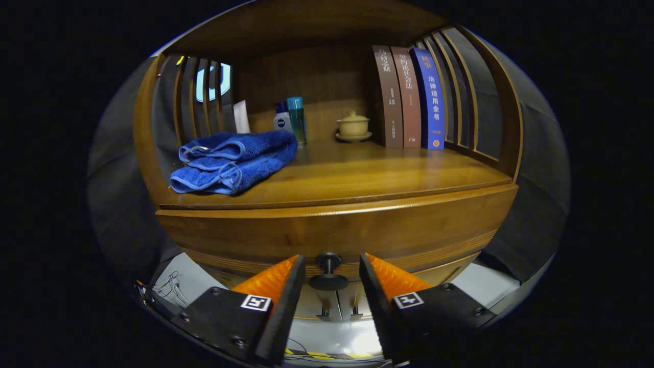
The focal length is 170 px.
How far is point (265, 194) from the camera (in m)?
0.165
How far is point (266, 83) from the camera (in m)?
0.363
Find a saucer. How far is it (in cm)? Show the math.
Pixel: (353, 138)
Opposite edges: (337, 137), (370, 136)
Size in the image = sqrt((370 - 337)**2 + (137 - 136)**2) = 33 px
Real size ~ 7.6 cm
Depth = focal length * real size / size in the image = 170 * 7.6 / 33 = 39.2 cm
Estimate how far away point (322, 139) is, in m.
0.440
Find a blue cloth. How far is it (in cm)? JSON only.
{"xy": [232, 160], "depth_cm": 18.8}
